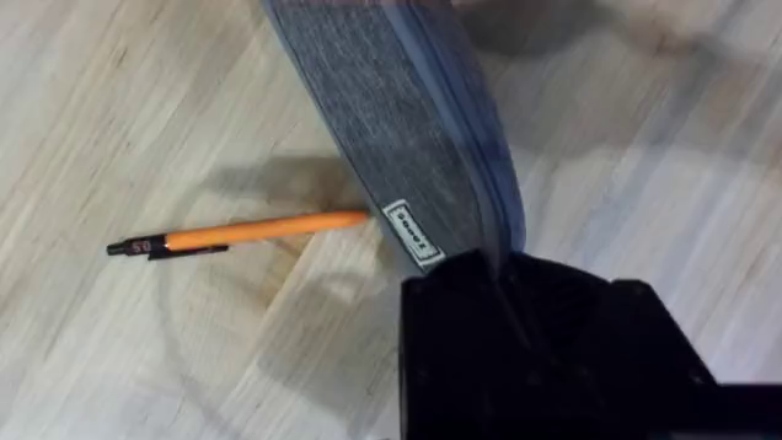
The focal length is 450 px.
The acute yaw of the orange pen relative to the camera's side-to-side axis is 7°.
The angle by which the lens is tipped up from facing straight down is 5°.
